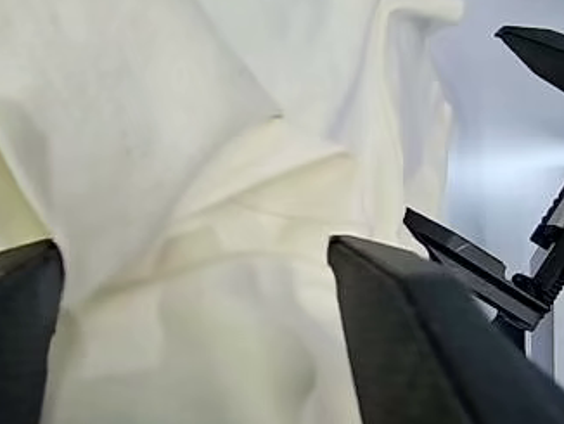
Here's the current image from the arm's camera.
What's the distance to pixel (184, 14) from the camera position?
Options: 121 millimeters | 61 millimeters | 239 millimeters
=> 121 millimeters
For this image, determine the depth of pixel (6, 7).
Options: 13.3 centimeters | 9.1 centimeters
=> 9.1 centimeters
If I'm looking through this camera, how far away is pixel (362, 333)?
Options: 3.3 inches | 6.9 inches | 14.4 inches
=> 3.3 inches
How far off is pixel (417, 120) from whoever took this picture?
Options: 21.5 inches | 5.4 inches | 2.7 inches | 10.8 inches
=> 10.8 inches
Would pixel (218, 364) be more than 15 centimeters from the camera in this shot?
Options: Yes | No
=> No
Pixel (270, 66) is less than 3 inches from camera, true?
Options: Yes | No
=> No
